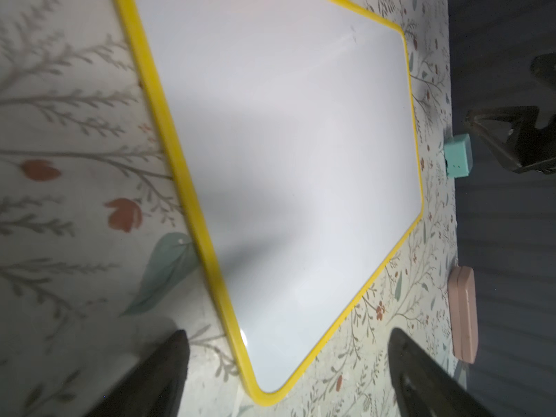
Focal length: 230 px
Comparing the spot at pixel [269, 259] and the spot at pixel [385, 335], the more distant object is the spot at pixel [385, 335].
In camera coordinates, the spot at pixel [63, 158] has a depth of 2.9 in.
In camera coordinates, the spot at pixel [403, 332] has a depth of 3.4 in.
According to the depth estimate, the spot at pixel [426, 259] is 13.1 in from the camera.
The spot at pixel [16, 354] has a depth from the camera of 2.7 in.
